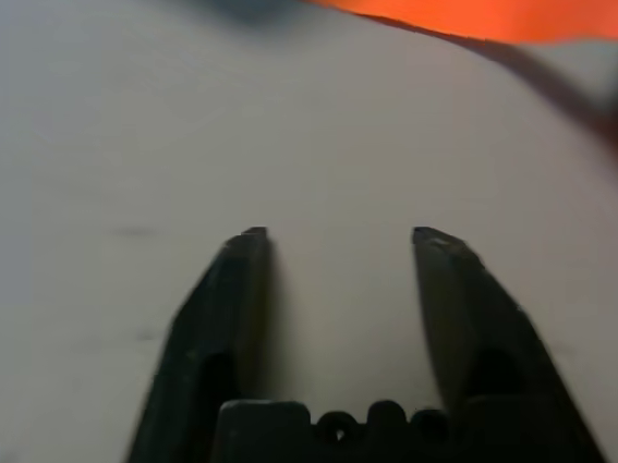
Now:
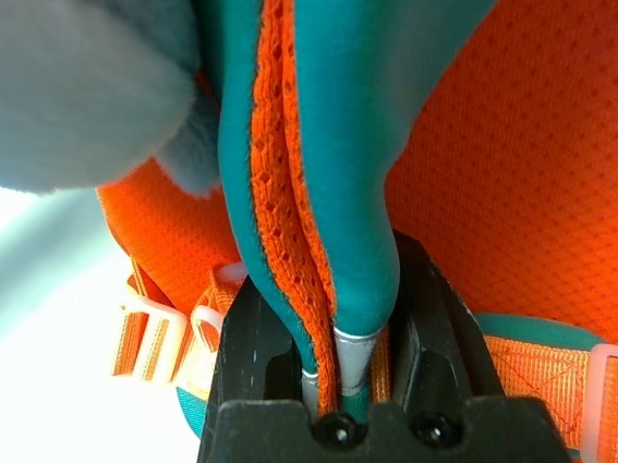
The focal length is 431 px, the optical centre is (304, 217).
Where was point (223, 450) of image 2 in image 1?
on the gripper
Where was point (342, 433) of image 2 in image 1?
on the gripper
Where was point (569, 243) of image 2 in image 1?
out of view
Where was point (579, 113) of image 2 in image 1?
out of view
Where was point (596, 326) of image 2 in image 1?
out of view
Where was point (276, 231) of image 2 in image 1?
moved
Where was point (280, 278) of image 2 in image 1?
moved
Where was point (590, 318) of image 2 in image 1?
out of view
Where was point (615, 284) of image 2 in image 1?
out of view
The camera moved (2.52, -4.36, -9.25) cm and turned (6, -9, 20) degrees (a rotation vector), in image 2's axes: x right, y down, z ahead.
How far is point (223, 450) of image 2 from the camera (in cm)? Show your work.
Same point in image 1: it moves with the camera, so can't triangulate
Estimated depth: about 5.7 cm
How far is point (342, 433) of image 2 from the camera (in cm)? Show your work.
Same point in image 1: it moves with the camera, so can't triangulate
Estimated depth: about 6.3 cm
